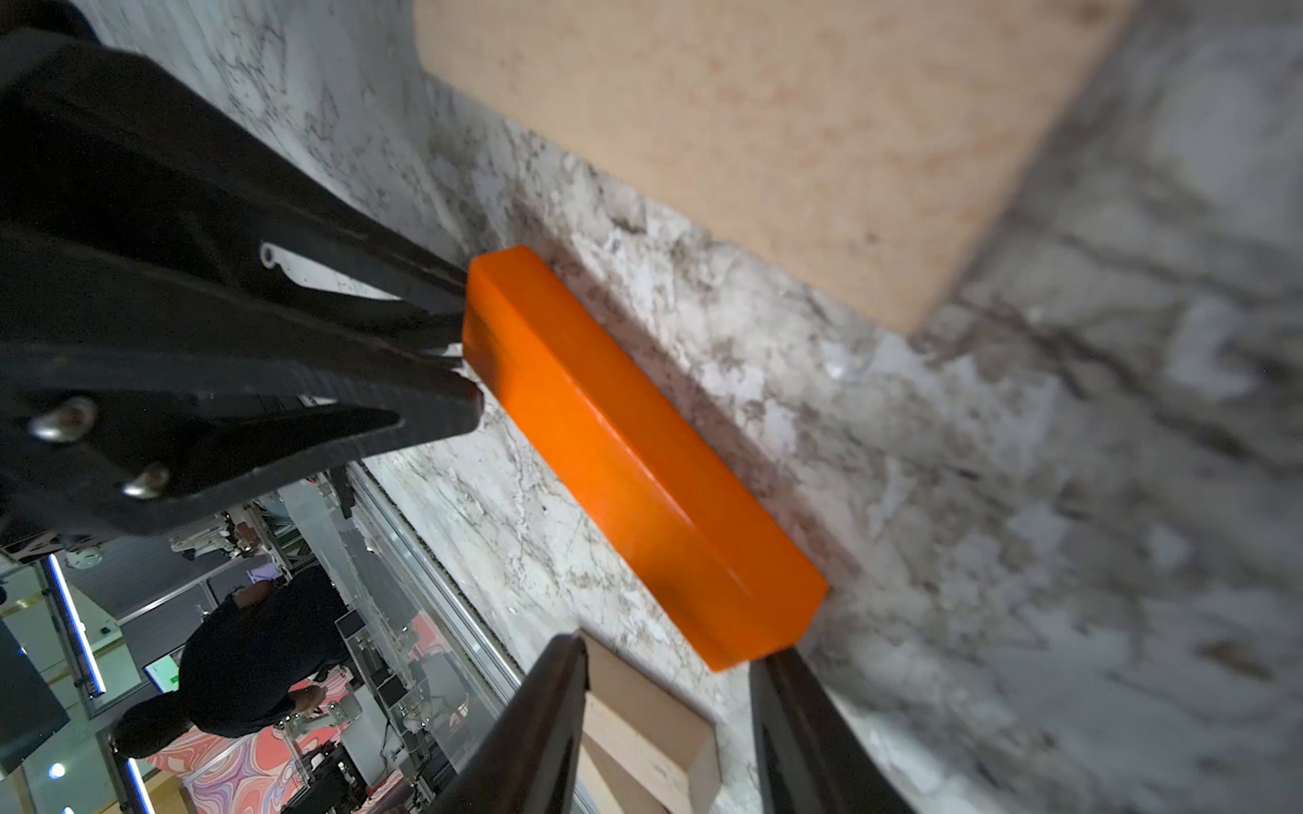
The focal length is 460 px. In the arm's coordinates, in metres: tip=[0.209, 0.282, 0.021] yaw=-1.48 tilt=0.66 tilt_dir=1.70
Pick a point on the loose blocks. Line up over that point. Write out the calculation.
Loose blocks: at (649, 732)
Spot straight below the gripper: (705, 603)
Offset right in the image ≈ -0.009 m
Offset up in the image ≈ -0.048 m
Image right, in the arm's axes = (cos(yaw), sin(yaw)) = (cos(-1.48), sin(-1.48)) = (0.091, -0.996)
Image up, in the arm's axes = (-sin(yaw), cos(yaw)) = (0.996, 0.091)
Move = offset right · image right + offset up · image up = -0.009 · (0.091, -0.996) + (-0.048) · (0.996, 0.091) = (-0.049, 0.005) m
Goal = tip + move = (0.209, 0.282) + (-0.049, 0.005) = (0.160, 0.287) m
Length of the move = √((-0.049)² + 0.005²) = 0.049 m
Lined up already (within 0.02 m)? 0.049 ≥ 0.02, so no
